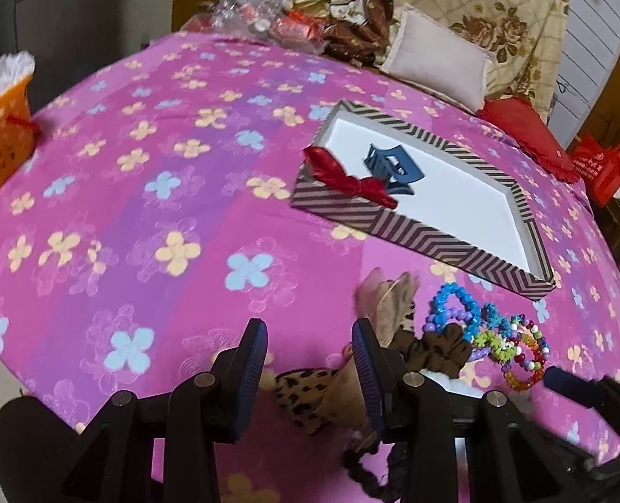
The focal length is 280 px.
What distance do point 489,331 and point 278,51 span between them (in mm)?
782

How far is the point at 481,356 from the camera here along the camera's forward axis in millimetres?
208

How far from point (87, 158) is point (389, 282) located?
36.6 centimetres

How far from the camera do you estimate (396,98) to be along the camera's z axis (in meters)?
0.557

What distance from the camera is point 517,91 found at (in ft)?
2.591

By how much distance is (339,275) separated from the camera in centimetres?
23.7

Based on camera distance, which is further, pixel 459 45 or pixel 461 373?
pixel 459 45

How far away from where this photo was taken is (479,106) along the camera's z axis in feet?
2.598

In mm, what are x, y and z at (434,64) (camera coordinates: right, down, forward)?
(434, -655, 763)

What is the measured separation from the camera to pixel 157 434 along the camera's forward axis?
0.061 meters

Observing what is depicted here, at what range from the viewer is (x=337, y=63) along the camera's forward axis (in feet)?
2.140

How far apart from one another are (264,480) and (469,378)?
0.597 feet

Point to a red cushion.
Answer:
[527, 128]

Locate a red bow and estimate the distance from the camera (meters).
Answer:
(346, 180), 0.265 meters

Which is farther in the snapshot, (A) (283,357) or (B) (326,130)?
(B) (326,130)

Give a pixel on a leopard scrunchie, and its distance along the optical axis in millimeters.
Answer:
(311, 391), 164 millimeters

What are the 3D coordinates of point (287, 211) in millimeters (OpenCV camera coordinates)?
(-22, -39, 268)

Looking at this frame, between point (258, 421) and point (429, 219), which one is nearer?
point (258, 421)

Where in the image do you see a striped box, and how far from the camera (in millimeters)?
(426, 229), 244 millimeters

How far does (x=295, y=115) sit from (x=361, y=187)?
0.199 m

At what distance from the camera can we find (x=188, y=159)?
11.29 inches
